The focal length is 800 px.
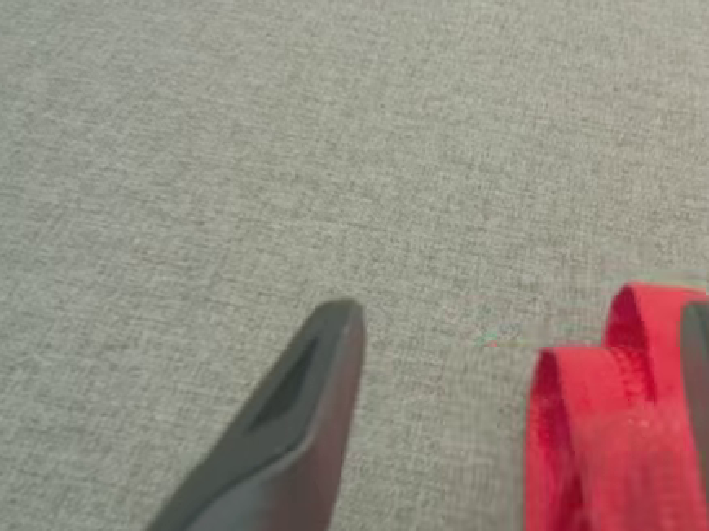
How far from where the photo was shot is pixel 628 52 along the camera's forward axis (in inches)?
9.49

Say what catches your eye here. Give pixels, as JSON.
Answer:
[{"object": "red hem", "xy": [595, 505]}]

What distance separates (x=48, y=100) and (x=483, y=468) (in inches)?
6.04

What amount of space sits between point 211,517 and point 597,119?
17.4 centimetres

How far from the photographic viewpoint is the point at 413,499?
0.146 metres

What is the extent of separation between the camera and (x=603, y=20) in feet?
0.840

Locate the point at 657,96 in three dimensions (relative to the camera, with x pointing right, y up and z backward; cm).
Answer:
(9.0, 5.1, -22.4)

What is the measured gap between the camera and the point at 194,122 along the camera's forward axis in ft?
0.714

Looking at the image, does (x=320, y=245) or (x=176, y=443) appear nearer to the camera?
(x=176, y=443)

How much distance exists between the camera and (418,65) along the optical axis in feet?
0.770

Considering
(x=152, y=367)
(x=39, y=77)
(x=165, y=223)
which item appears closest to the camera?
(x=152, y=367)

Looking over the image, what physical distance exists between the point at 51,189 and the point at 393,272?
0.085m

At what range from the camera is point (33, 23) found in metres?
0.255

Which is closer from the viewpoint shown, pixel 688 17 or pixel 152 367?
pixel 152 367

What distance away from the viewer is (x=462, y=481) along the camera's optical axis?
5.81 inches

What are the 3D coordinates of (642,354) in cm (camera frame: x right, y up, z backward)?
(5.6, -1.7, -14.7)

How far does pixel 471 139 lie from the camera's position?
8.29 inches

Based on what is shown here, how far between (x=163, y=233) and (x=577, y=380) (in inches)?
3.93
